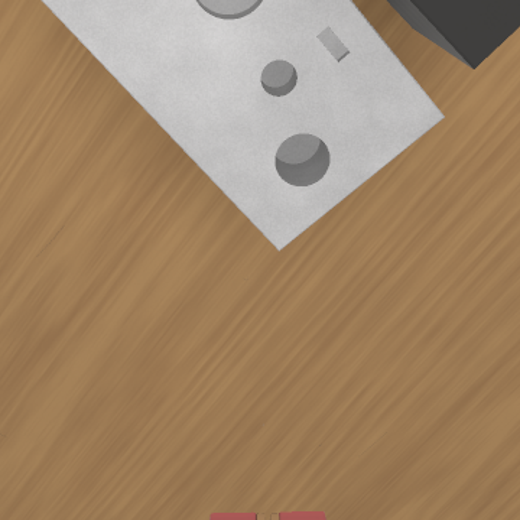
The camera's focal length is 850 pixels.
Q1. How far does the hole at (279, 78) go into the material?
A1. 1.4 centimetres

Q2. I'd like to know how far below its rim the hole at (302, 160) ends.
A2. 2.7 centimetres

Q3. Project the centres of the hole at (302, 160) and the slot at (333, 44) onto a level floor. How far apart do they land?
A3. 4.1 centimetres

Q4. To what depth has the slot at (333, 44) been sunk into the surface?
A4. 0.4 centimetres

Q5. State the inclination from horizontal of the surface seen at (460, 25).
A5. 0 deg

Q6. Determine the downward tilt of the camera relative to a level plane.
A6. 66 deg

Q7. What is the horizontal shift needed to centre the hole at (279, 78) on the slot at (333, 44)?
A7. 2.1 centimetres

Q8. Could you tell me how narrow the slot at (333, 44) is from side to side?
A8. 0.5 centimetres

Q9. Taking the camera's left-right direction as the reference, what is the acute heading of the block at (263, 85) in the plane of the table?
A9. 49 deg

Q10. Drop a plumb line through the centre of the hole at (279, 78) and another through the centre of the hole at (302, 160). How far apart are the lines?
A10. 3.0 centimetres

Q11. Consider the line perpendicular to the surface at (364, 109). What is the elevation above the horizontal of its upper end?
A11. 90 deg

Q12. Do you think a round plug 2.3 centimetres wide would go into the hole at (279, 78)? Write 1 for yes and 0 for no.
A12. 0

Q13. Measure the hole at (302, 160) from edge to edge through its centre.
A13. 1.9 centimetres

